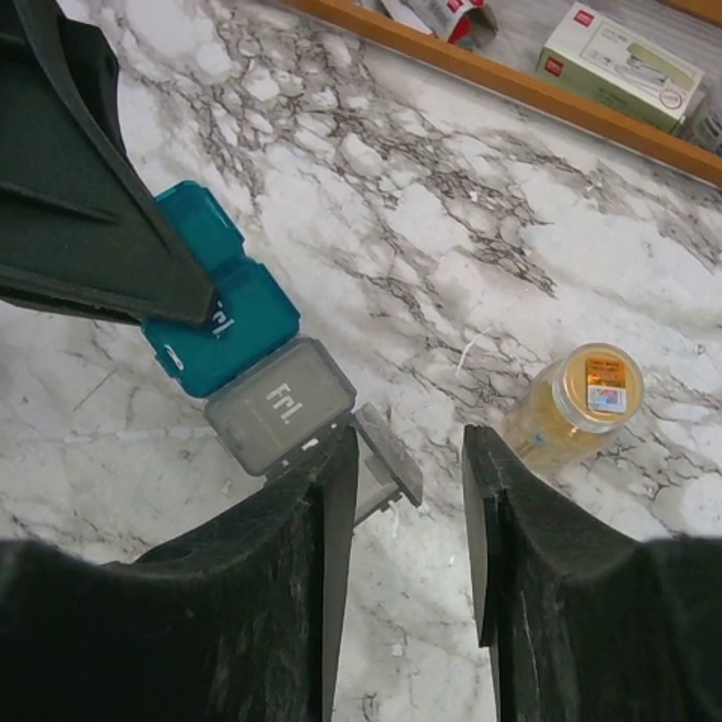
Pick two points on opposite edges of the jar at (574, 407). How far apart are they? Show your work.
Actual size ≈ 4.6 cm
Endpoints: (540, 373), (608, 441)
Size in the image = √((608 - 540)² + (441 - 373)²) = 96 px
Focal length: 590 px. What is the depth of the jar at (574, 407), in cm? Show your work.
Distance = focal length · actual size / size in the image = 590 · 4.6 / 96 = 28.3 cm
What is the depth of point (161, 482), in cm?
31.9
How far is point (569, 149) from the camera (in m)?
0.44
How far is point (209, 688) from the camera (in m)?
0.06
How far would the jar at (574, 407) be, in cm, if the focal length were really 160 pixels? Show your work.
Distance = focal length · actual size / size in the image = 160 · 4.6 / 96 = 7.7 cm
